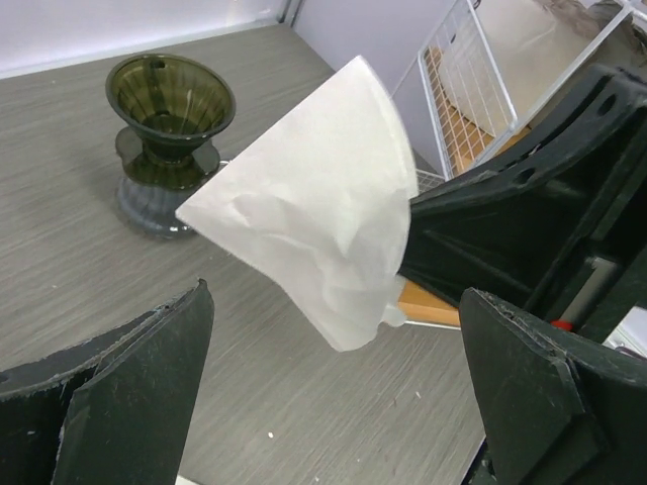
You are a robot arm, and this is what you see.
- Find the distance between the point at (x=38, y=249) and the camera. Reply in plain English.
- Relative to the camera, the point at (x=38, y=249) sits at a depth of 17.6 inches.
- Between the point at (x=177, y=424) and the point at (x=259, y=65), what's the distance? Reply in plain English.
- The segment joining the point at (x=177, y=424) and the point at (x=259, y=65) has a length of 27.9 inches.
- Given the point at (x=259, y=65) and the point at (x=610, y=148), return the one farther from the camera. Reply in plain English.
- Between the point at (x=259, y=65) and the point at (x=610, y=148), the greater distance from the camera belongs to the point at (x=259, y=65).
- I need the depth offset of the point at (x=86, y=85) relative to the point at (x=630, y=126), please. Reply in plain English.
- Along the viewing axis, the point at (x=86, y=85) lies beyond the point at (x=630, y=126) by 17.7 inches.
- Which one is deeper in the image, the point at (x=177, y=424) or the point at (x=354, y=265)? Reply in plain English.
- Ranking the point at (x=354, y=265) and the point at (x=177, y=424) by depth, the farther comes out as the point at (x=354, y=265).
